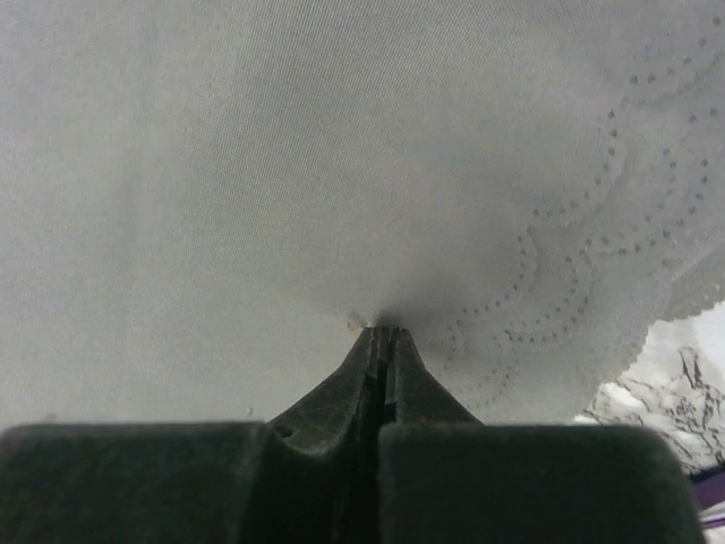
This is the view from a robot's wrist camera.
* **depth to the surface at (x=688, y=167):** 11.1 cm.
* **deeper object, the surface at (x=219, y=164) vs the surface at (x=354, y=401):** The surface at (x=219, y=164).
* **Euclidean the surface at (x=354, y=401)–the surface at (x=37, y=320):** 14.3 cm.
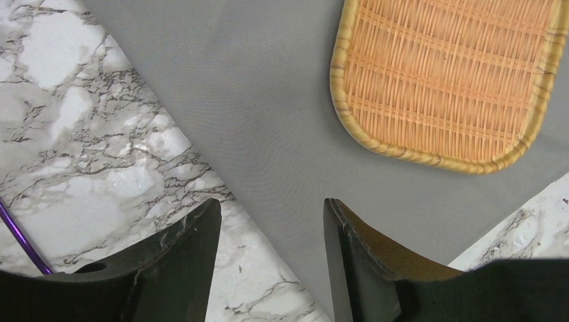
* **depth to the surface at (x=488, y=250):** 32.7 cm.
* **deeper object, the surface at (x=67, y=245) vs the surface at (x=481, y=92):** The surface at (x=481, y=92).
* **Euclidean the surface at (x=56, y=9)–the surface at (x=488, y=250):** 42.2 cm.
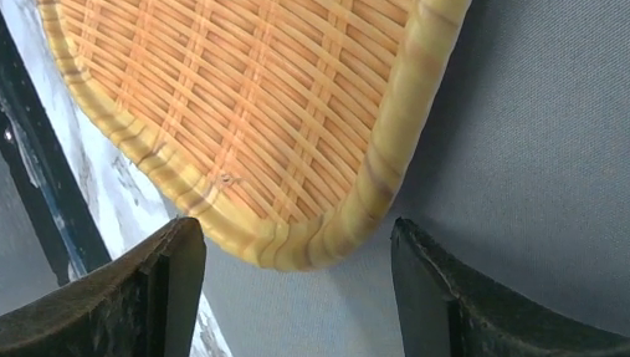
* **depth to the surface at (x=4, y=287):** 59.0 cm.
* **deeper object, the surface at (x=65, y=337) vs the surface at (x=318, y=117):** The surface at (x=318, y=117).
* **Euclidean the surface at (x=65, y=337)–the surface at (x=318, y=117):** 9.7 cm.
